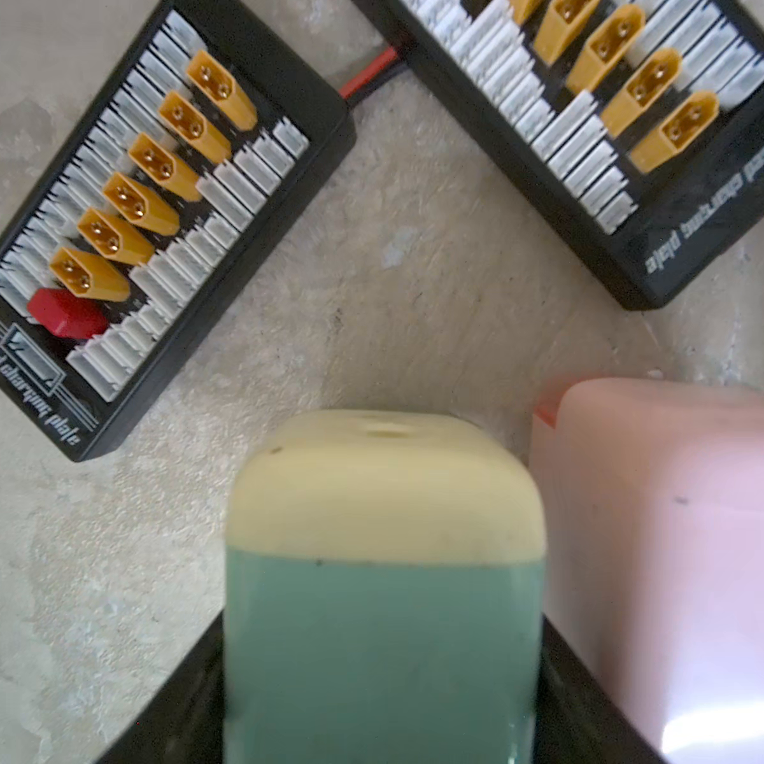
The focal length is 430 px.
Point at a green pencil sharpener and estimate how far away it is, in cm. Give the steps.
Position in the image: (381, 595)
Edges: (225, 587), (542, 587)
Size in the image = 542 − 225 = 317 px
Physical size ≈ 4.9 cm
Distance = focal length × physical size ÷ size in the image = 430 × 4.9 ÷ 317 = 6.6 cm
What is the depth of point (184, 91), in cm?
13.3
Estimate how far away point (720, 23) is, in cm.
11.7
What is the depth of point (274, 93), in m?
0.130
